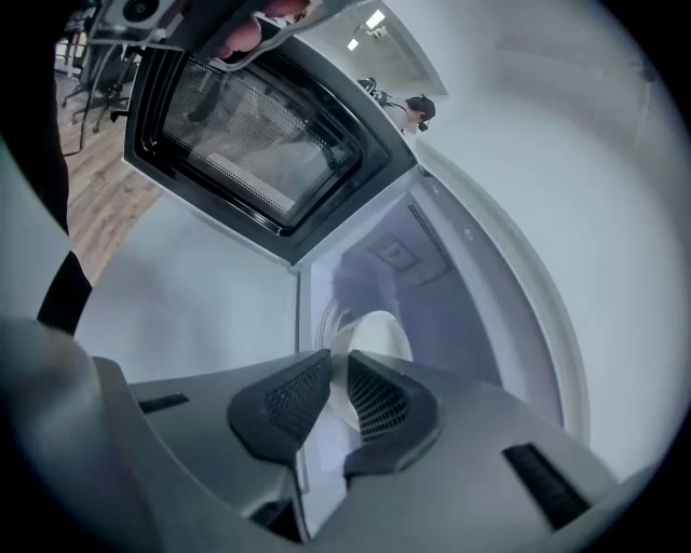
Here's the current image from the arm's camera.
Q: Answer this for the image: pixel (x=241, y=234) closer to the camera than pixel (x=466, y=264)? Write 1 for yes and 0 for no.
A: 0
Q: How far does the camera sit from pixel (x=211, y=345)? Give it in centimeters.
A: 14.6 centimetres.
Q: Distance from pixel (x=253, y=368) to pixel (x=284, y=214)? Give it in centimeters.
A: 19.9 centimetres.
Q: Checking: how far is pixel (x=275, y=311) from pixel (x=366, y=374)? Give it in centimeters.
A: 18.5 centimetres.
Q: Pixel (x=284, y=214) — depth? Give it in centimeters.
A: 21.6 centimetres.
